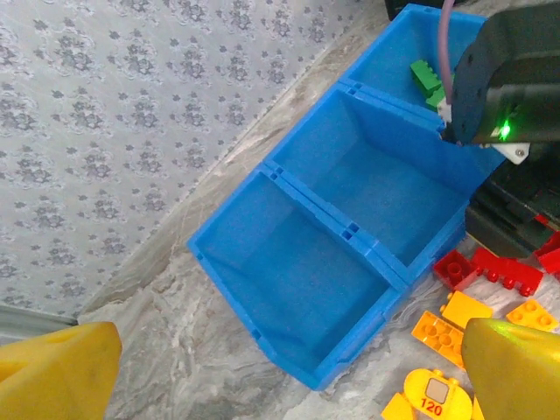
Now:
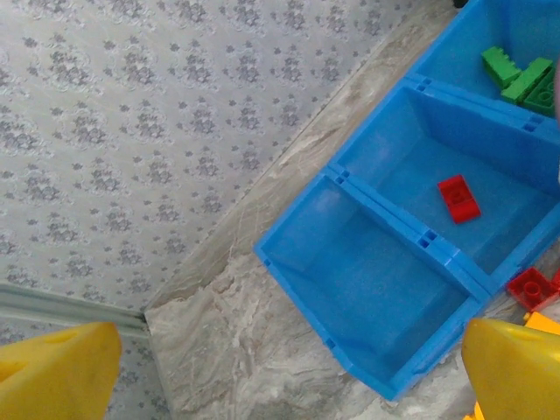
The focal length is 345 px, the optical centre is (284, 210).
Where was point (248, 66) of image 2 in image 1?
[193, 62]
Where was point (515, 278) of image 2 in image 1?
[440, 260]
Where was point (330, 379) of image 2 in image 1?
[270, 372]
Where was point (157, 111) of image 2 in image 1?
[95, 100]
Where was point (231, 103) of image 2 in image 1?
[175, 98]
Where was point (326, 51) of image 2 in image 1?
[272, 53]
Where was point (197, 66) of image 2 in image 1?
[139, 57]
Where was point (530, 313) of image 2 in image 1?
[453, 292]
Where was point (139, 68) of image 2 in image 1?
[75, 53]
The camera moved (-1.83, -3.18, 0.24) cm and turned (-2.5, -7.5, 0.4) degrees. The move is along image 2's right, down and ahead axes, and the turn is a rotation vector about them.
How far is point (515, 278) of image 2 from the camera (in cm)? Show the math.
In image 1: (440, 260)
Lens distortion: small
Corrected for the turn = (440, 260) rotated by (2.5, 7.5, -0.4) degrees = (497, 246)
Shift in y = 246 - 278 = -32 px
Pixels from centre = 246 - 210 = 36 px
Depth = (focal length × move down - pixels from centre × move ahead) / shift = (345 × (-3.18) - 36 × 0.24) / (-32) = (-1097.1 - 8.64) / (-32) = -1105.74 / (-32) = 34.6 cm
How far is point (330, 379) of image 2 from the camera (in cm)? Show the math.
In image 1: (270, 372)
Lens distortion: small
Corrected for the turn = (270, 372) rotated by (2.5, 7.5, -0.4) degrees = (316, 354)
Shift in y = 354 - 379 = -25 px
Pixels from centre = 354 - 210 = 144 px
Depth = (focal length × move down - pixels from centre × move ahead) / shift = (345 × (-3.18) - 144 × 0.24) / (-25) = (-1097.1 - 34.56) / (-25) = -1131.66 / (-25) = 45.3 cm
